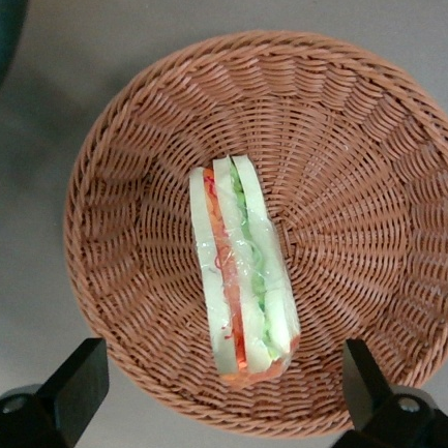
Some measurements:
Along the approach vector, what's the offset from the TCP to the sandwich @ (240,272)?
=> 0.080 m.
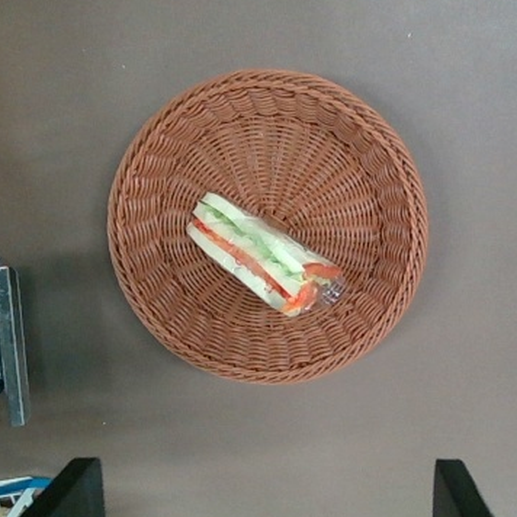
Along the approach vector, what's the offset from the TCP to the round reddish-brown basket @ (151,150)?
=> 0.358 m.
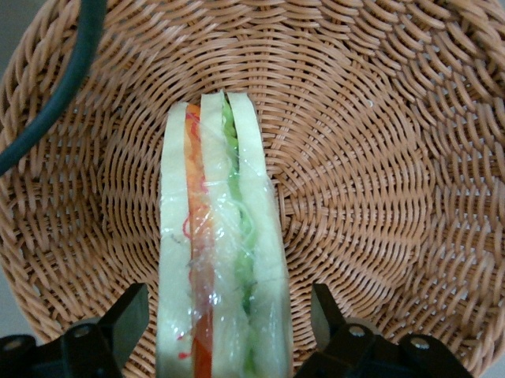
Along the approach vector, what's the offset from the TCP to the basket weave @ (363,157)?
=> 0.033 m.
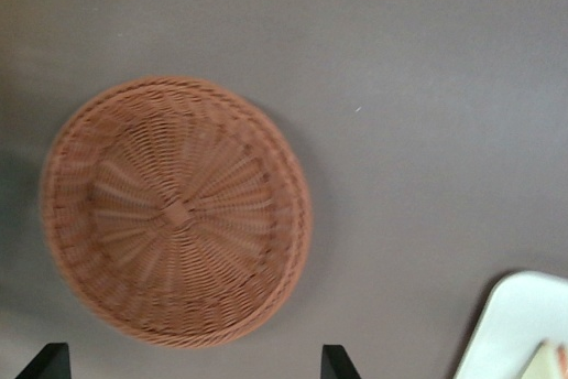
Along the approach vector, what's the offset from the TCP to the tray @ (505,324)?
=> 0.281 m.
